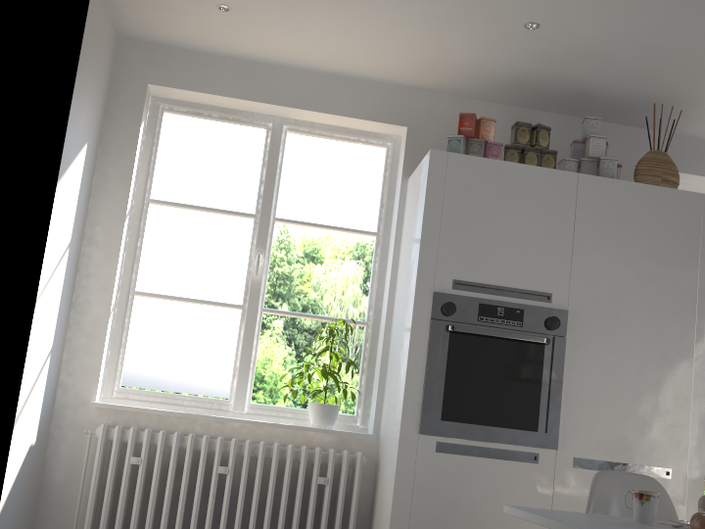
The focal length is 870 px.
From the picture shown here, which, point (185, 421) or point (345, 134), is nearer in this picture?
point (185, 421)

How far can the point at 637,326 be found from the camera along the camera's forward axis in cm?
383

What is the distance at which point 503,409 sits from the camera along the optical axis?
12.1 feet

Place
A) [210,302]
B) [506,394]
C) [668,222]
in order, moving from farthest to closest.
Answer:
[210,302], [668,222], [506,394]

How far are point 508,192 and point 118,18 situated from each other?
195 centimetres

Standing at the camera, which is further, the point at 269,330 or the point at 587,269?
the point at 269,330

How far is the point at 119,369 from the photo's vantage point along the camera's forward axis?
416 centimetres

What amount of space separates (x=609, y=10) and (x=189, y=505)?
2779mm

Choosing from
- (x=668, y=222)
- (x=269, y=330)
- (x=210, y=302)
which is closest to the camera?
(x=668, y=222)

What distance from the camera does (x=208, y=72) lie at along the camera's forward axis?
430cm

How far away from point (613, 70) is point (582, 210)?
655 mm

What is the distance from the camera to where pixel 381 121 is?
437 centimetres

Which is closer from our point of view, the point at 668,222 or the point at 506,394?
the point at 506,394

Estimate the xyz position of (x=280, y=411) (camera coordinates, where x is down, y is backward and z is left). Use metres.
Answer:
(0.72, -4.22, 0.35)

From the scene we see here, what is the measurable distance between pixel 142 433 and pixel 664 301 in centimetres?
241

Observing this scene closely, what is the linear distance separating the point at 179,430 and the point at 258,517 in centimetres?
54

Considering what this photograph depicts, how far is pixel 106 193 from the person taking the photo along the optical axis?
4.13m

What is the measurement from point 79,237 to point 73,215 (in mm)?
210

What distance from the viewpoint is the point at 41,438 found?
3.76m

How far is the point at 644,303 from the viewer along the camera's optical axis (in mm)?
3850

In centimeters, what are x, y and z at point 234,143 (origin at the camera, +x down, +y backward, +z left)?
(-61, -445, 60)

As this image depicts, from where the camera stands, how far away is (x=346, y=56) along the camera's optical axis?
415 cm

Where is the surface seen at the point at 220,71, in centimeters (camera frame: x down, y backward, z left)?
(-95, -431, 64)
